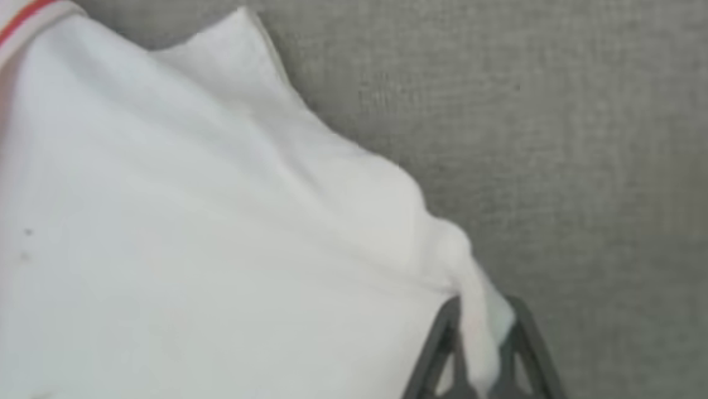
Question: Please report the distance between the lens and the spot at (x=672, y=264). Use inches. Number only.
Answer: 5.6

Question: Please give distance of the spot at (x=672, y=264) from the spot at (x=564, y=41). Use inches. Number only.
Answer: 2.5

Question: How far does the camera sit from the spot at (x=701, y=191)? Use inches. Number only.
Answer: 5.6

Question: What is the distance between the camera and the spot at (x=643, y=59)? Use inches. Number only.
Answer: 6.0

